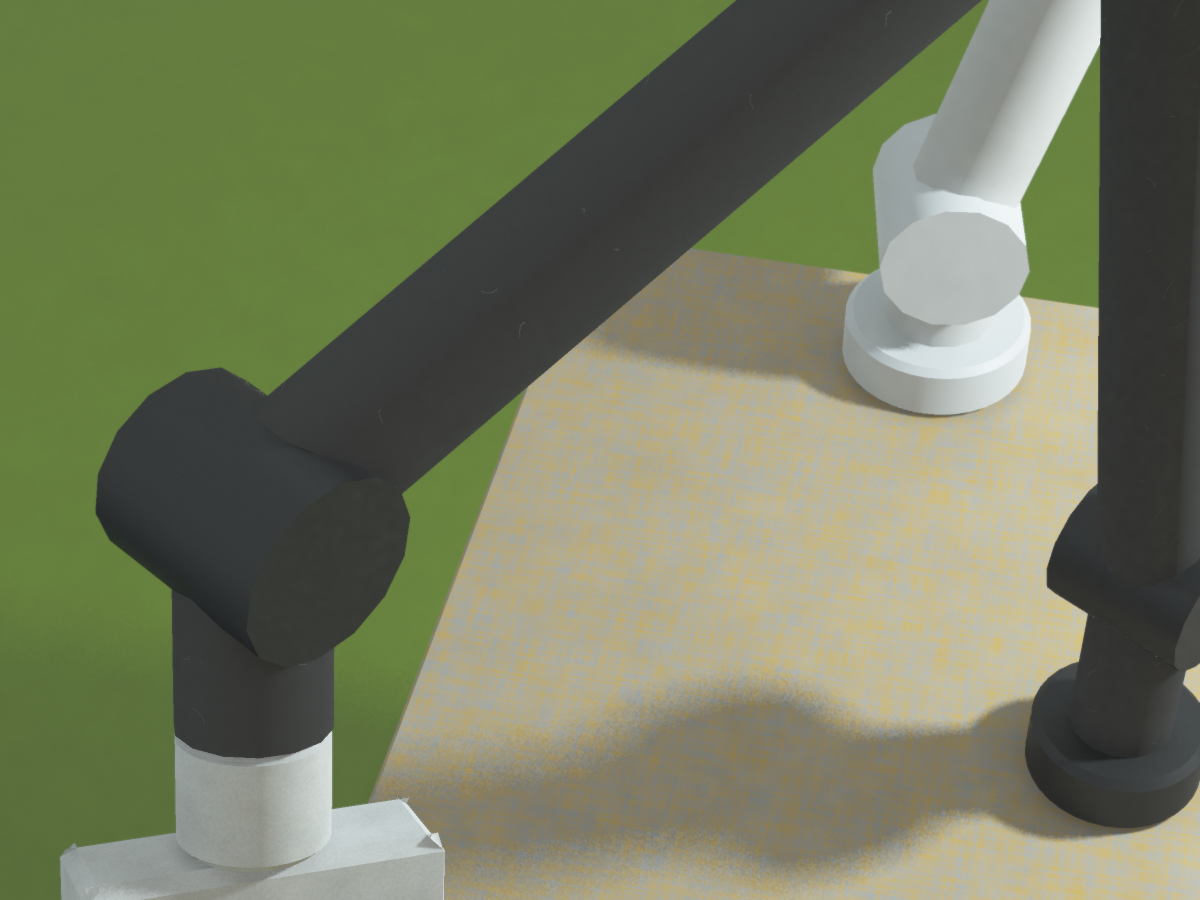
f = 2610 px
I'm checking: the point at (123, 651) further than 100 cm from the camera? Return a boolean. True
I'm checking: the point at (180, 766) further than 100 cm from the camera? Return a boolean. False
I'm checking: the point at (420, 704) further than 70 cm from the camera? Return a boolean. True
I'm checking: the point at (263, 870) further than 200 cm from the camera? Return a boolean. False
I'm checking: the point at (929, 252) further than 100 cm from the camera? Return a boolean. True
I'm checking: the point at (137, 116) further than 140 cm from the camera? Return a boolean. True
